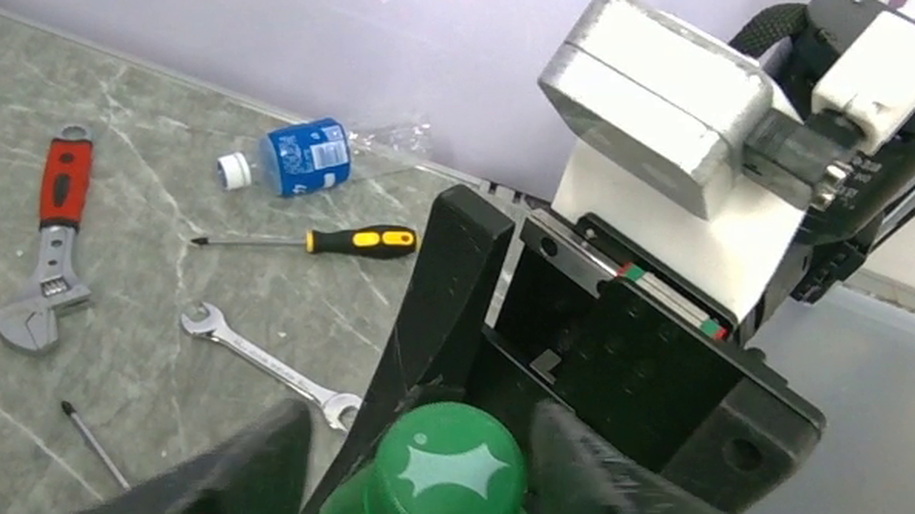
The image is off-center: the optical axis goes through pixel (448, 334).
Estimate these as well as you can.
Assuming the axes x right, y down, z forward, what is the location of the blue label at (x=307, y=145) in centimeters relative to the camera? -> -12.9, -17.2, 60.8
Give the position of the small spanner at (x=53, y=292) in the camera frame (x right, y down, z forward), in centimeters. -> -30.5, -3.2, 51.0
